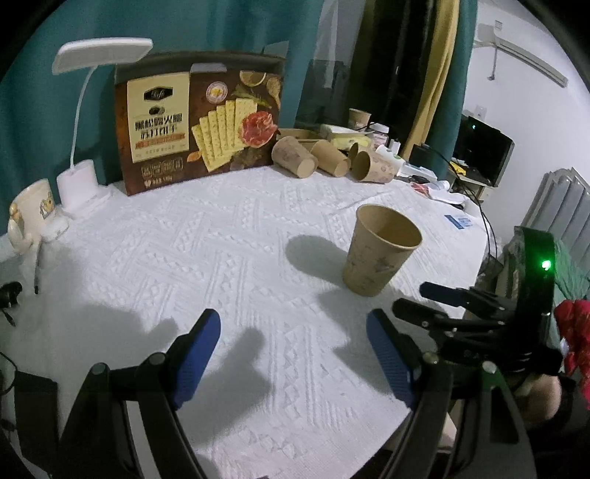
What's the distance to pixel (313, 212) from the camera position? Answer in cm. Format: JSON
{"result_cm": 36.4}

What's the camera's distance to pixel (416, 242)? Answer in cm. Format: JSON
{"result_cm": 20.6}

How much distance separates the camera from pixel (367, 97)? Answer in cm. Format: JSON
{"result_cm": 100.4}

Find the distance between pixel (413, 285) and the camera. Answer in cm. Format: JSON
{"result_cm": 27.0}

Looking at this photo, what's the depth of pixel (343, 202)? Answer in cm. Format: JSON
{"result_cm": 40.2}

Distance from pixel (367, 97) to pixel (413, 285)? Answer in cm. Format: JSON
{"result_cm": 119.6}

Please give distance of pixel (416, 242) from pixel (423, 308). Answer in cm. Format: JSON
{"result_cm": 7.3}

